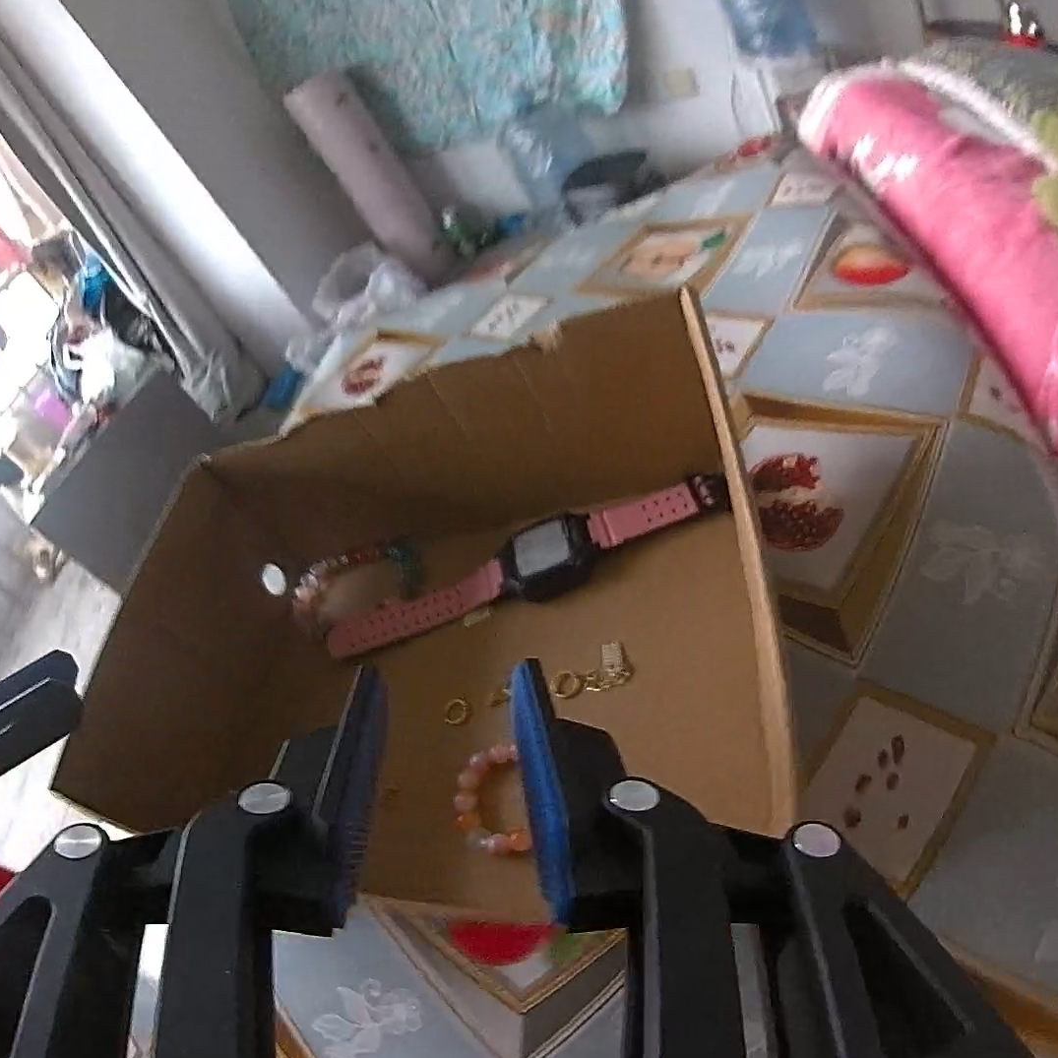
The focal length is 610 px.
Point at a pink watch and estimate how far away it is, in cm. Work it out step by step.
Location: (531, 569)
Endpoints: (513, 535), (542, 601)
Size in pixels = √((542 - 513)² + (601 - 535)²) = 72 px
True size ≈ 3.7 cm
Depth = focal length · true size / size in pixels = 610 · 3.7 / 72 = 31.3 cm
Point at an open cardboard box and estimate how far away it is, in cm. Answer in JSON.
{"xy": [463, 421], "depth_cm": 28.6}
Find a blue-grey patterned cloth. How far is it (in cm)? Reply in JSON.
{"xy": [925, 598], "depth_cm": 18.3}
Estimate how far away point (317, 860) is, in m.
0.070
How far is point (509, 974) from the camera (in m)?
0.187
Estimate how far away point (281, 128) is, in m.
1.590
